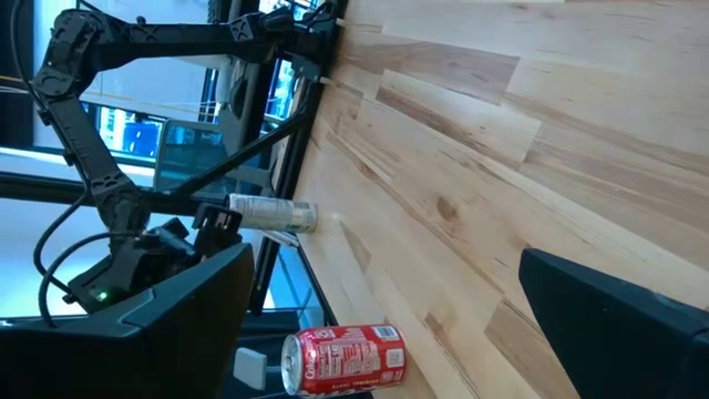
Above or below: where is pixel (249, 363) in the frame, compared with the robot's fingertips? below
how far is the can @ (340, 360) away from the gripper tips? 275 mm
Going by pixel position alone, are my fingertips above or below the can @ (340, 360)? above
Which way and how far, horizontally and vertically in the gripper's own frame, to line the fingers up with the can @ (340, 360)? left by 30 mm, then down by 211 mm
